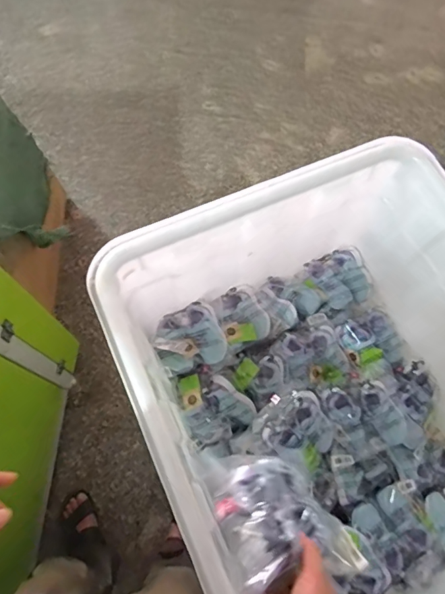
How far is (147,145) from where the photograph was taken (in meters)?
1.688

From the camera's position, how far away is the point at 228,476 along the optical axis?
1.849 feet

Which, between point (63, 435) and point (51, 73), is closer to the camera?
point (63, 435)

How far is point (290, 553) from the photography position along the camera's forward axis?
0.479 meters

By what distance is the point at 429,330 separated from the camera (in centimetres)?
104.1

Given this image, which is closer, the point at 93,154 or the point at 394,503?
the point at 394,503

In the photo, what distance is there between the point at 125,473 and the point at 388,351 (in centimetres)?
81.5

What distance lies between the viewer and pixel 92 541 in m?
1.128

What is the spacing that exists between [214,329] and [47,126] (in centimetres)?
118.5

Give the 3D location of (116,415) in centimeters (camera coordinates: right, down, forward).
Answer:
(-31.9, 35.8, 132.8)

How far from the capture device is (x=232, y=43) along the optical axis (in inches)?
73.90

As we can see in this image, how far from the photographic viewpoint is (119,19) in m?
1.891

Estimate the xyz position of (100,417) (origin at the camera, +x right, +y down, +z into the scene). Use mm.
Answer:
(-367, 363, 1326)

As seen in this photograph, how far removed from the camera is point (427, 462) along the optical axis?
1067 millimetres

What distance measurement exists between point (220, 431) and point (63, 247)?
2.761 ft

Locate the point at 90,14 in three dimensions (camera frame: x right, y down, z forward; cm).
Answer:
(-57.3, -122.0, 189.9)

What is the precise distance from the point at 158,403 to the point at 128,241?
30.1cm

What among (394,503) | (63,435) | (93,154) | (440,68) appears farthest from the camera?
(440,68)

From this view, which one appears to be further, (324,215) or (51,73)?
(51,73)

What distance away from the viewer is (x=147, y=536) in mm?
1225

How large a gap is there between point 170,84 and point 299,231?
3.571ft

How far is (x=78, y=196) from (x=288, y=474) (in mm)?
1324

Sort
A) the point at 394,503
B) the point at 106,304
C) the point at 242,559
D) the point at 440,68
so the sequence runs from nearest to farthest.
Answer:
the point at 242,559 < the point at 106,304 < the point at 394,503 < the point at 440,68
